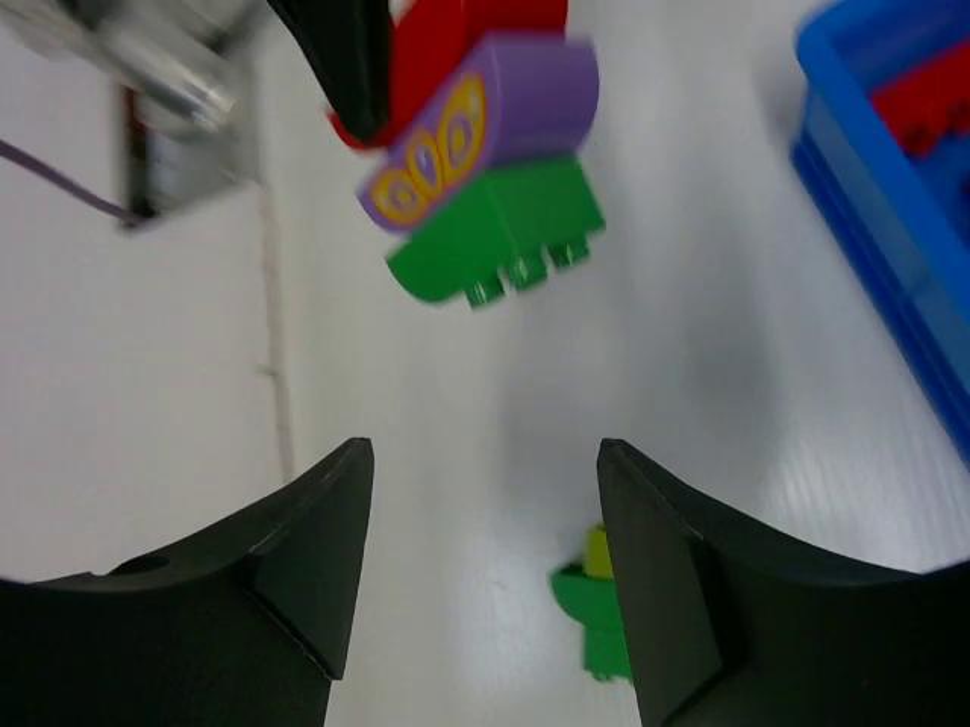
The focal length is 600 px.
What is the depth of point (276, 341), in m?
0.36
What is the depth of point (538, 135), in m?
0.12
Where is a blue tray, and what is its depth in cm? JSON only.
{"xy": [898, 211], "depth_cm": 17.7}
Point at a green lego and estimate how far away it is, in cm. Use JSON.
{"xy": [520, 211], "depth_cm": 12.4}
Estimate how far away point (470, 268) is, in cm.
13.4
